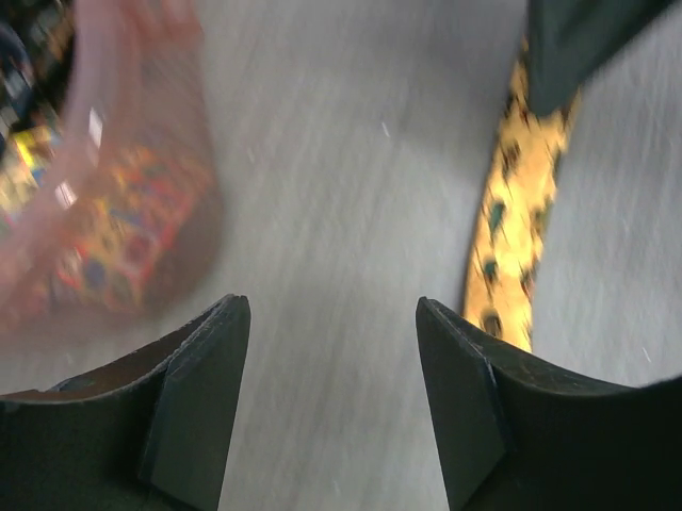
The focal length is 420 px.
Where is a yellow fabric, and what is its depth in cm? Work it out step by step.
Position in the image: (519, 192)
Opposite edges: (485, 189), (552, 202)
Size in the image = sqrt((552 - 485)^2 + (202 - 189)^2) = 68 px
Real size: about 4.1 cm
Depth = focal length * real size / size in the image = 420 * 4.1 / 68 = 25.3 cm
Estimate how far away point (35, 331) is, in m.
0.27
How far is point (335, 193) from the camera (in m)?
0.27
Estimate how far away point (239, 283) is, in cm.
26.4
